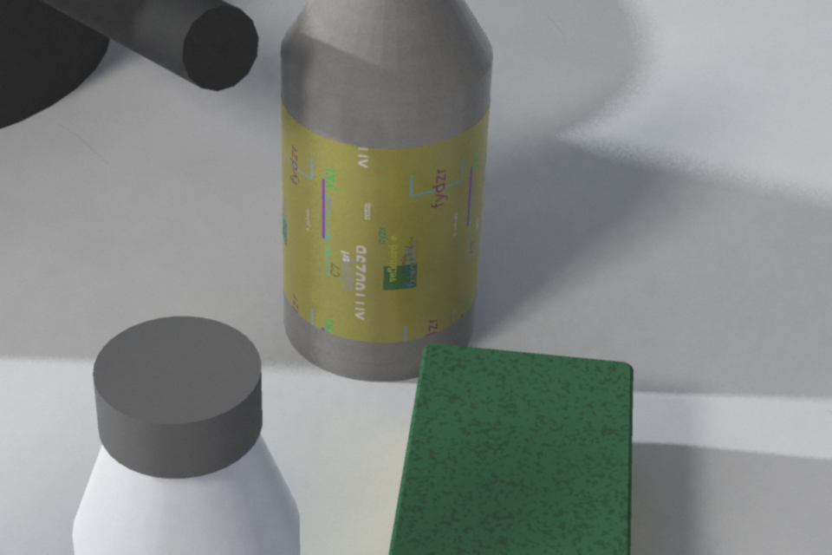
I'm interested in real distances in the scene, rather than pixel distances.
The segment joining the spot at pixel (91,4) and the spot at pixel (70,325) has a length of 10.9 cm.
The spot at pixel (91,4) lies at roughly 46.4 cm from the camera.
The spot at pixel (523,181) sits 59.7 cm from the camera.
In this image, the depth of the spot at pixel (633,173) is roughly 60.3 cm.
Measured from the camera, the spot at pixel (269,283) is 54.6 cm away.
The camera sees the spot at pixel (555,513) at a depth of 42.2 cm.
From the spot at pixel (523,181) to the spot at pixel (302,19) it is 15.1 cm.
